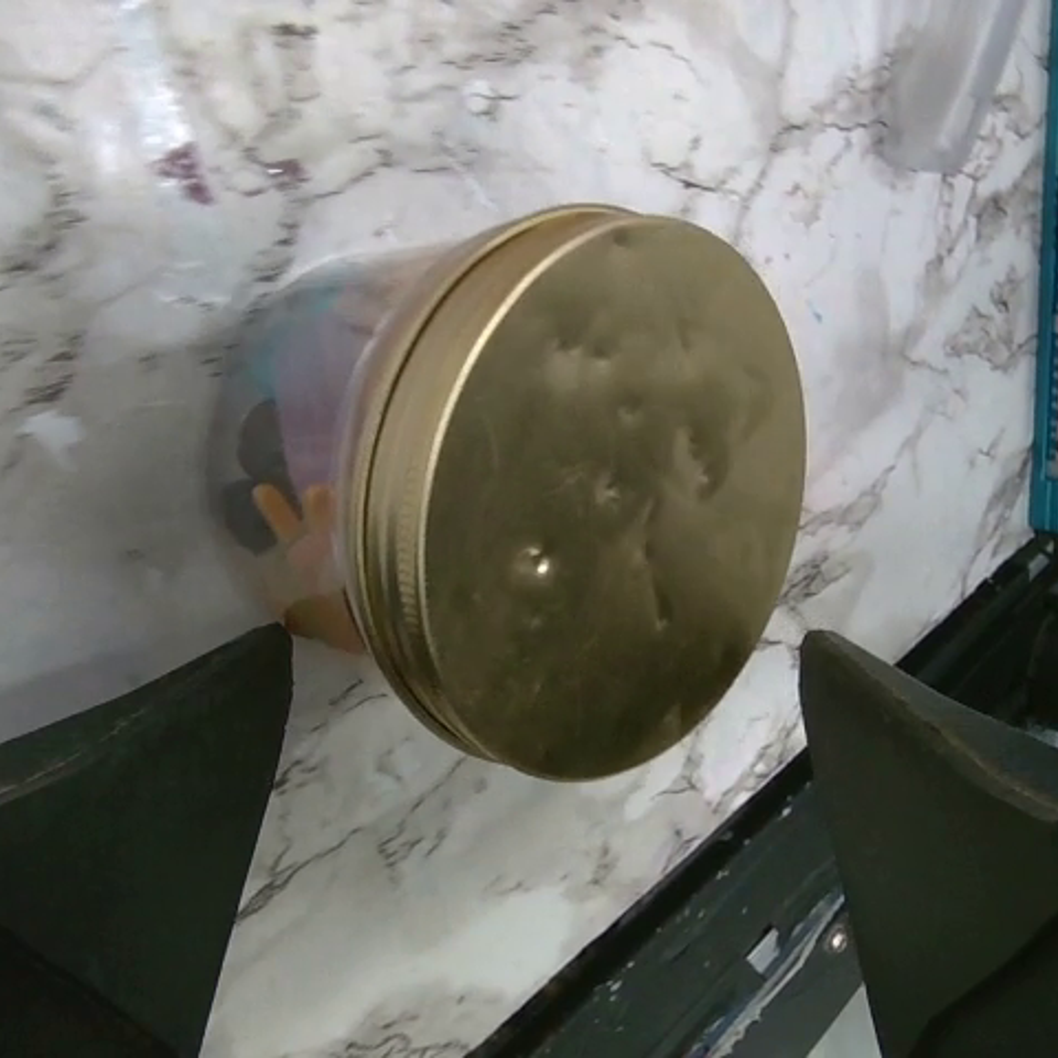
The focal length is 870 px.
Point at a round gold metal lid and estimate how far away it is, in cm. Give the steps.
Pixel: (583, 508)
Endpoints: (523, 769), (646, 217)
Size in pixels = √((646 - 523)² + (769 - 217)²) = 566 px
Actual size ≈ 7.5 cm
Depth = focal length · actual size / size in pixels = 870 · 7.5 / 566 = 11.5 cm
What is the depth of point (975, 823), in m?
0.083
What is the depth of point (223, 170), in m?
0.141
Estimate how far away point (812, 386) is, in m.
0.269
